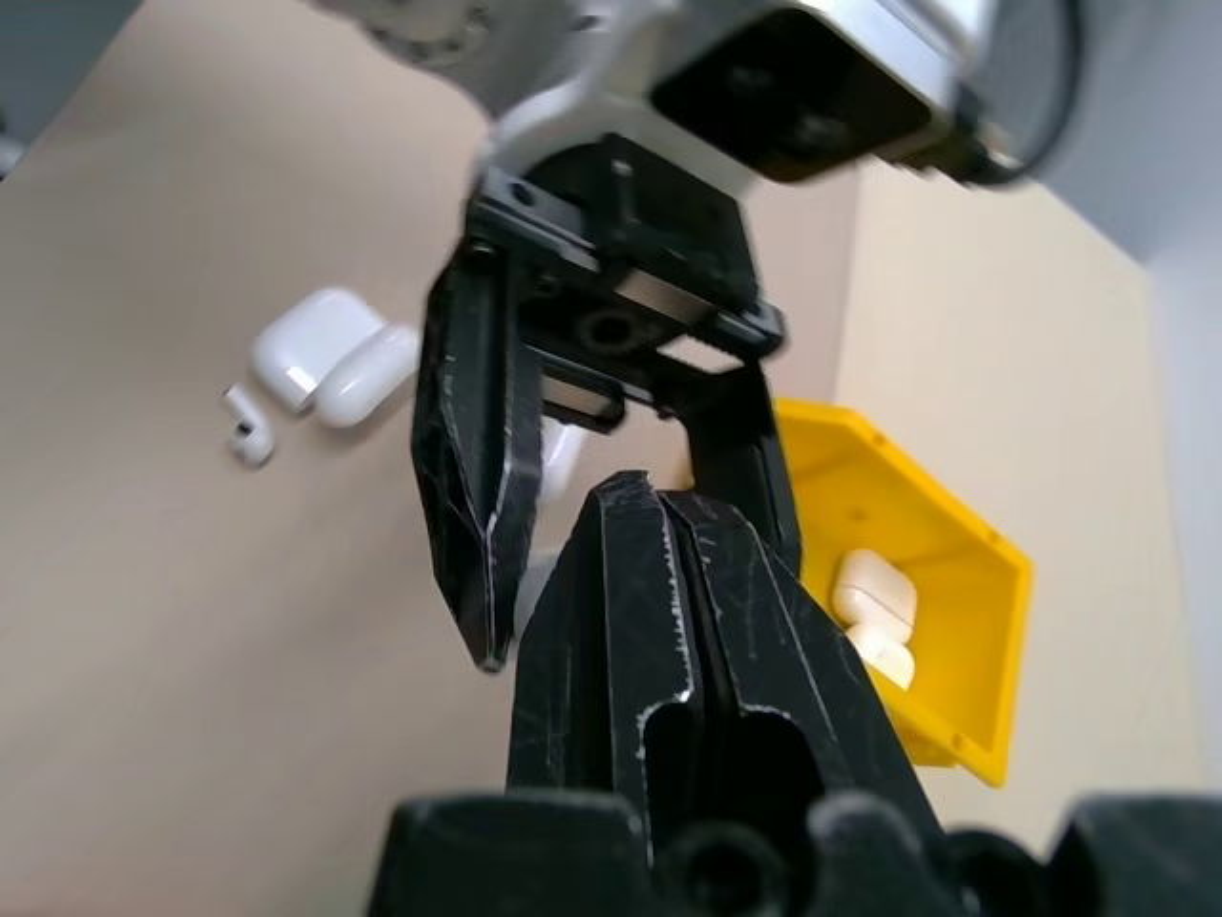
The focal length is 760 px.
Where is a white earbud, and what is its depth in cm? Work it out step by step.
Location: (384, 362)
Opposite edges: (347, 353), (387, 397)
Apparent size = √((387 − 347)² + (397 − 353)²) = 59 px
Actual size ≈ 2.3 cm
Depth = focal length × actual size ÷ apparent size = 760 × 2.3 ÷ 59 = 29.6 cm
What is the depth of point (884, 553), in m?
0.39
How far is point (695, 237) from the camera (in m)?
0.15
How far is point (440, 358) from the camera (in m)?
0.13
